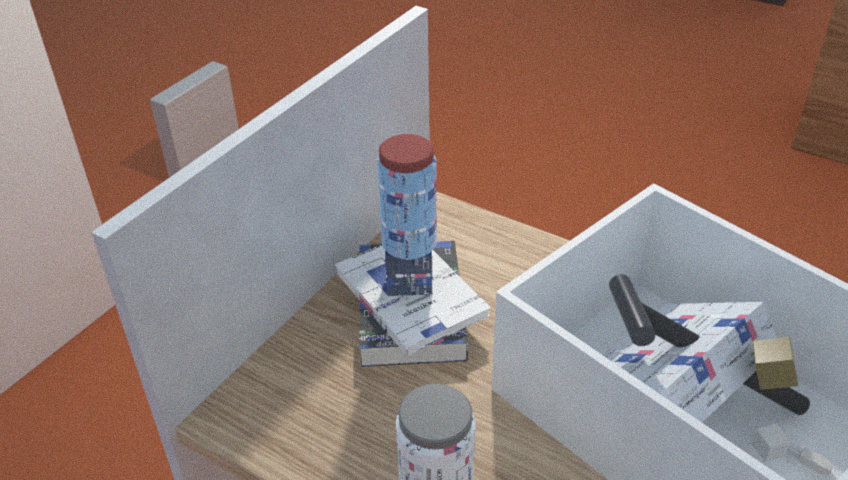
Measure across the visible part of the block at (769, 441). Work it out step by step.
Real size ≈ 4.0 cm
Edge pixels: (760, 428), (781, 456)
Size in pixels = √((781 − 760)² + (456 − 428)²) = 35 px
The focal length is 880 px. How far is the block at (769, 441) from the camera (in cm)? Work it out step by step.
Distance = focal length × real size / size in pixels = 880 × 4.0 / 35 = 100.6 cm
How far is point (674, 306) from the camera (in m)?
1.131
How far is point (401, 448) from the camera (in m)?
0.907
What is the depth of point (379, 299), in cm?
116.8
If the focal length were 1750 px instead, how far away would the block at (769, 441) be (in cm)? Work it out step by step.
Distance = focal length × real size / size in pixels = 1750 × 4.0 / 35 = 200.0 cm
